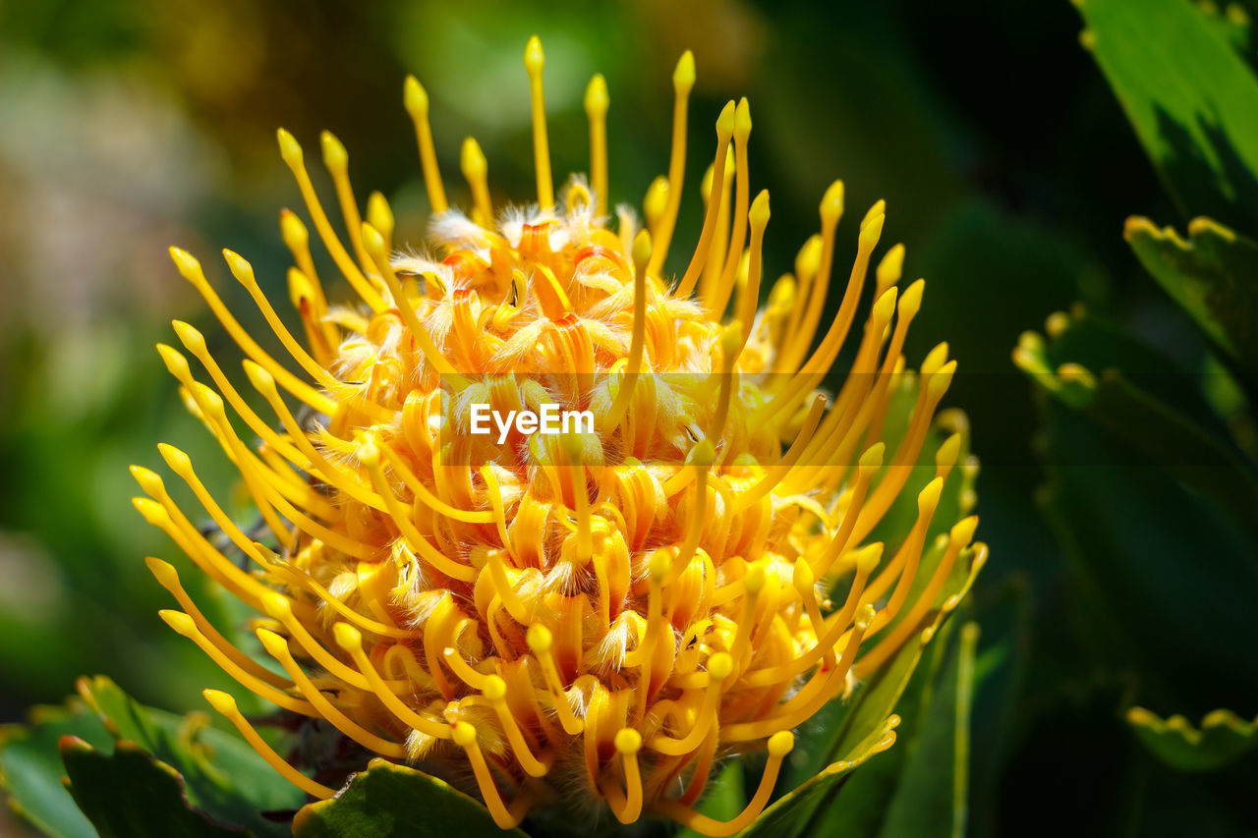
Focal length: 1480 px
Looking at this photo, is the yellow-orange floret seen at column 587, row 524 or the yellow stamen seen at column 674, row 160 farther from where the picture was taken? Answer: The yellow stamen
Looking at this photo, is pixel column 1114, row 9 or pixel column 596, row 693 farther from where the picture was taken? Answer: Pixel column 1114, row 9
Depth estimate for pixel column 590, row 531, please. Answer: 15.8 cm
How far is the yellow stamen seen at column 674, row 160 from pixel column 590, row 531? Answer: 5.6 cm
Where along the depth axis is pixel column 421, row 655, counting from the camera? Answer: 16.8 cm
